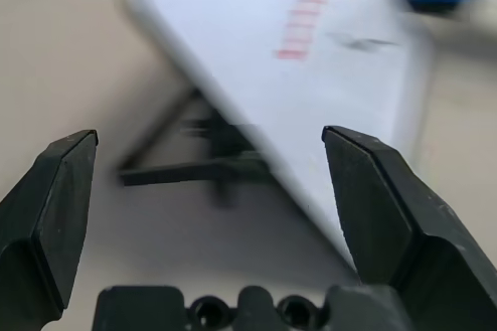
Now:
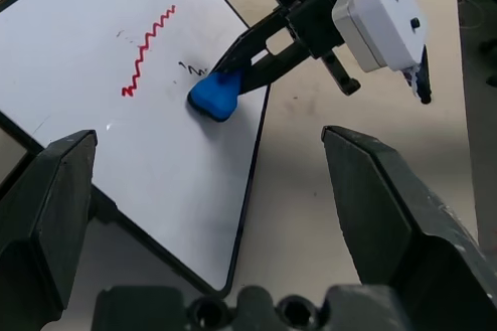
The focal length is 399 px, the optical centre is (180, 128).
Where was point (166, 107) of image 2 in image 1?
[327, 78]
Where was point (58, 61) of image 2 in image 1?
[232, 16]
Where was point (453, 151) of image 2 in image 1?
out of view
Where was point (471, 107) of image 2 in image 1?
out of view
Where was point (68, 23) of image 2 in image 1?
out of view
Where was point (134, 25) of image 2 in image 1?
out of view
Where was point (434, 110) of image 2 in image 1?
out of view
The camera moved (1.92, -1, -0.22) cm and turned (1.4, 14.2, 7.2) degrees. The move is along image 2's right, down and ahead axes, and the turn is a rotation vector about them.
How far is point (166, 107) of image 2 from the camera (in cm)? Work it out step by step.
In image 1: (327, 78)
Lens distortion: small
With the camera's turn undone = (327, 78) rotated by (-1.4, -14.2, -7.2) degrees = (216, 79)
Parallax in x = 216 − 166 = 50 px
Pixels from centre = 216 − 180 = 36 px
Depth = (focal length × move right − pixels from centre × move ahead) / parallax = (399 × 1.92 − 36 × (-0.22)) / 50 = (766.08 − (-7.92)) / 50 = 774 / 50 = 15.5 cm
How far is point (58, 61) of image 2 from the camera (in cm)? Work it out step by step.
In image 1: (232, 16)
Lens distortion: small
With the camera's turn undone = (232, 16) rotated by (-1.4, -14.2, -7.2) degrees = (119, 27)
Parallax in x = 119 − 58 = 61 px
Pixels from centre = 119 − 180 = -61 px
Depth = (focal length × move right − pixels from centre × move ahead) / parallax = (399 × 1.92 − (-61) × (-0.22)) / 61 = (766.08 − 13.42) / 61 = 752.66 / 61 = 12.3 cm
